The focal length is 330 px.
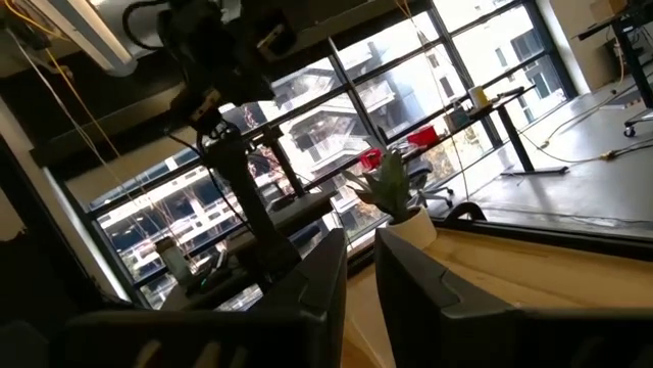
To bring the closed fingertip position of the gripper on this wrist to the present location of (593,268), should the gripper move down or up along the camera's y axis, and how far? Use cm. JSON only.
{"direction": "down", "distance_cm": 8.8}

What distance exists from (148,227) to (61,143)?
101.3 cm

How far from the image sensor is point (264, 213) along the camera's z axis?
2.367ft

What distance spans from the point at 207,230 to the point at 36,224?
2.668 metres

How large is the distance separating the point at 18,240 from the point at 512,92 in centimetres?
418.8

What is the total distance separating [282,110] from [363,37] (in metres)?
1.238

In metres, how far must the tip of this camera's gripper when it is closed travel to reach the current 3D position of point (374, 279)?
0.641

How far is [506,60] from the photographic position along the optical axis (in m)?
4.069

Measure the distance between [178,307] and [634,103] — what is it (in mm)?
4314

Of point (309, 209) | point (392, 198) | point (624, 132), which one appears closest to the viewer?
point (392, 198)

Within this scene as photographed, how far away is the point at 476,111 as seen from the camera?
9.236 feet

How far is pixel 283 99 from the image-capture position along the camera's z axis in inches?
137.28

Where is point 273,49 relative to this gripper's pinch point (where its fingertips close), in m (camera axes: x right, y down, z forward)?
(-0.091, -0.207, 0.353)

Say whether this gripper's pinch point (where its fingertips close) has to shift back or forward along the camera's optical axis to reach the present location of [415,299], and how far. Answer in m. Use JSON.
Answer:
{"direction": "back", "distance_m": 0.041}

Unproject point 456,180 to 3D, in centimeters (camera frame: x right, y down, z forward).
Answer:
(130.9, -4.1, 346.5)

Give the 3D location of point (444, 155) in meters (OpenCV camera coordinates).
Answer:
(1.197, -0.302, 3.515)

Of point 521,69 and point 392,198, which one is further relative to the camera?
point 521,69

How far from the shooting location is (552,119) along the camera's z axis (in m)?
3.999

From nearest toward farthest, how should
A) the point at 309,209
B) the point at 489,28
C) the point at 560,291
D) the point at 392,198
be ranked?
the point at 560,291
the point at 392,198
the point at 309,209
the point at 489,28

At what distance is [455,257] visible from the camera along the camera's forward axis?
62.8 cm

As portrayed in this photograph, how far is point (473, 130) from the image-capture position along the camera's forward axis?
3696 mm

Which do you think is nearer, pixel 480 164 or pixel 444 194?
pixel 444 194

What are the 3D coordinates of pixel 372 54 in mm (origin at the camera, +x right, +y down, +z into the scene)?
(460, -1446, 3687)

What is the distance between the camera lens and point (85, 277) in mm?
640

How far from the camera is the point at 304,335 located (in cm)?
3.8

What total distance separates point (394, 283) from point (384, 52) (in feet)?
13.042

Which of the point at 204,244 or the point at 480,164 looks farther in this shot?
the point at 480,164
